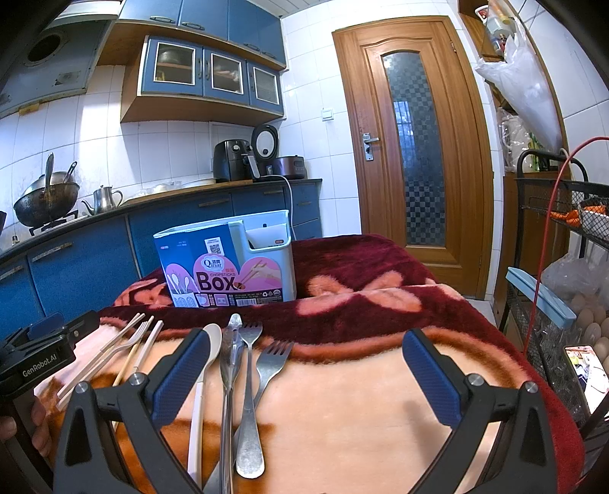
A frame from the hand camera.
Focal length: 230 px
The distance between the lens and pixel x=179, y=258 is 10.6 inches.
Relative to the camera, pixel x=326, y=97 sits at a depth of 50.7 inches.
The distance from the camera to pixel x=220, y=399 is 5.6 inches.
Measured from the camera, pixel x=153, y=164 is 40.0 inches away.
